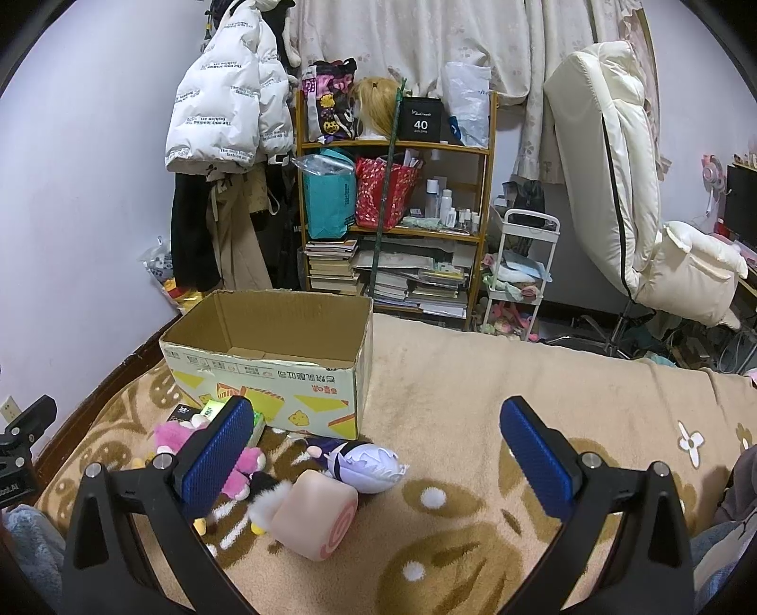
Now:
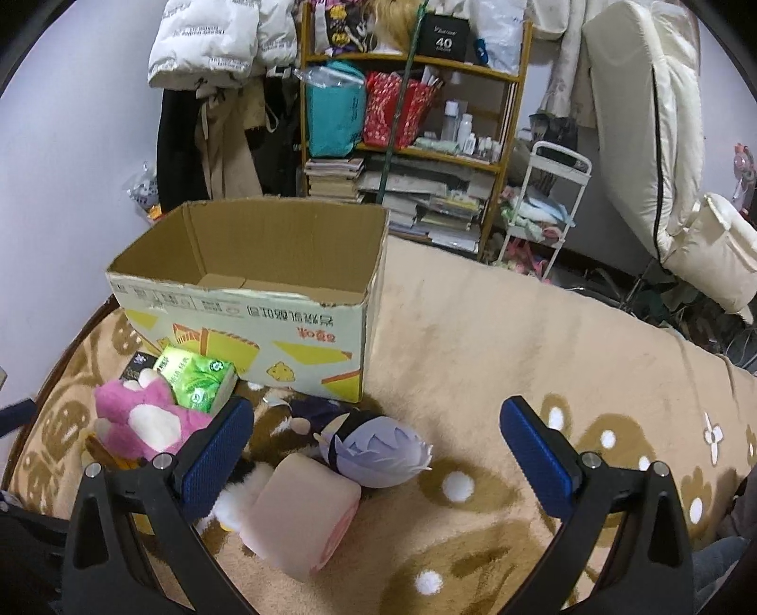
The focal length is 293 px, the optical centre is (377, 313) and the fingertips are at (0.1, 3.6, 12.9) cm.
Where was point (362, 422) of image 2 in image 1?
[356, 446]
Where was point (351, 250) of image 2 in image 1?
[346, 329]
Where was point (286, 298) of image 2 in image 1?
[303, 365]
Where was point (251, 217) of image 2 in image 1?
[268, 306]
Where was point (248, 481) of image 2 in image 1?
[274, 492]
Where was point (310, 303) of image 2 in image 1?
[320, 368]
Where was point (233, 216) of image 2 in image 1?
[254, 304]
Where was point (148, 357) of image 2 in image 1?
[191, 409]
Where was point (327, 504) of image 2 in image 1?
[333, 501]
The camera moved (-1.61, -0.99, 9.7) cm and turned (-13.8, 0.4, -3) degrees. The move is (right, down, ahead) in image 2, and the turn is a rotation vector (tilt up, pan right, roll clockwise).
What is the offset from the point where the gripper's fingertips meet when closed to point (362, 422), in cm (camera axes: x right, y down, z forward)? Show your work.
In image 1: (356, 446)
Lens distortion: too large to triangulate
Depth by eye ≈ 17.6 cm
Right of the camera ≈ -0.9 cm
Down from the camera ≈ 6.9 cm
From the fingertips = (right, down, depth) - fingertips = (-0.9, 6.9, 17.6) - (0.1, 3.6, 12.9) = (-1.0, 3.3, 4.7) cm
Between the fingers? no
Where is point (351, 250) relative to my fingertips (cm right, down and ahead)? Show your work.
In image 1: (346, 329)
Lens distortion: small
Without the rotation = (346, 329) rotated by (13.8, -0.4, 3) degrees = (344, 256)
Disparity in x = 344 - 351 = -7 px, too small to triangulate
Depth by eye ≈ 30.2 cm
Right of the camera ≈ -2.7 cm
Down from the camera ≈ -6.7 cm
From the fingertips = (right, down, depth) - fingertips = (-2.7, -6.7, 30.2) - (0.1, 3.6, 12.9) = (-2.8, -10.3, 17.3) cm
Between the fingers? no
